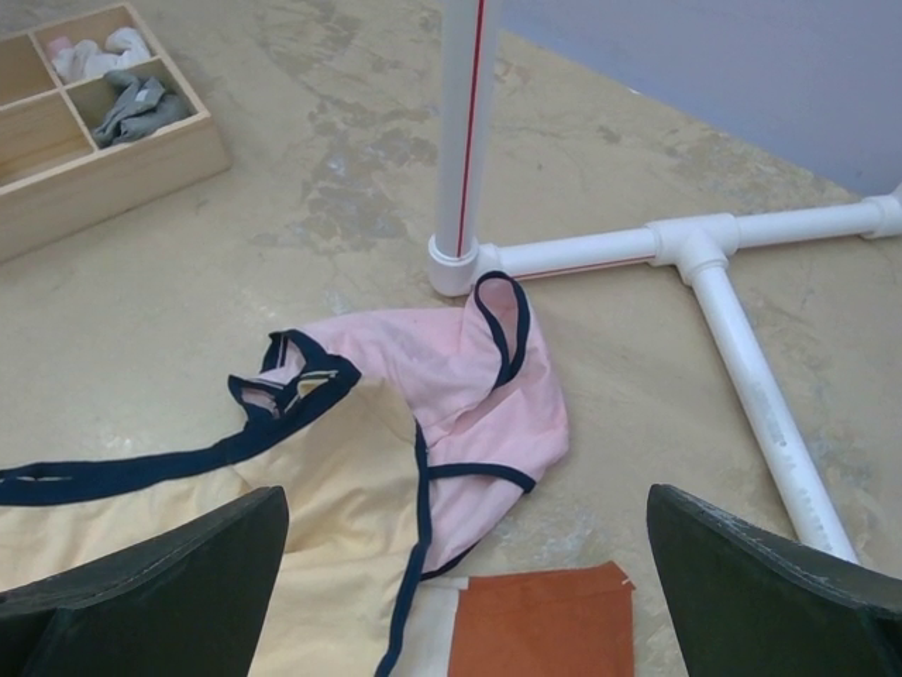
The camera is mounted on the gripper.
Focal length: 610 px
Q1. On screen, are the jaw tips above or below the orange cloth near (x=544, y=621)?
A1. Above.

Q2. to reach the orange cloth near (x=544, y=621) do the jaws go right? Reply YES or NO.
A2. YES.

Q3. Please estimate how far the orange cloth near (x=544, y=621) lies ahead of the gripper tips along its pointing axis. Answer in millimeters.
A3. 59 mm.

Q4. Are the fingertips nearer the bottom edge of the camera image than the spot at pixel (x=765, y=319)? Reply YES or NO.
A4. YES.

